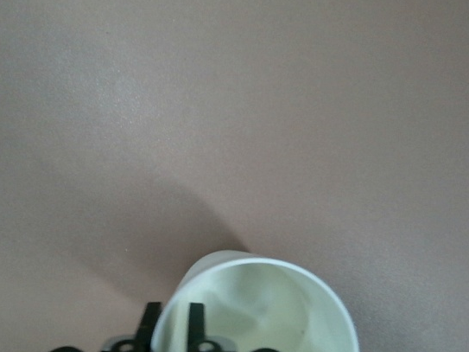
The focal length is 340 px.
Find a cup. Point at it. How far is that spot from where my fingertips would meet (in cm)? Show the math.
Where the fingertips would meet: at (174, 334), depth ≈ 16.4 cm
Cup: at (264, 303), depth ≈ 19.5 cm
Forward = object depth − fingertip depth = 19.5 − 16.4 = 3.1 cm
Right of the fingertips ≈ 5.1 cm
Down from the fingertips ≈ -0.7 cm
Total distance = √(forward² + right² + down²) = √(3.1² + 5.1² + (-0.7)²) = 6.0 cm
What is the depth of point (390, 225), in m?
0.201
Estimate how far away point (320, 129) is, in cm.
19.8
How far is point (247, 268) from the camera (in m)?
0.198
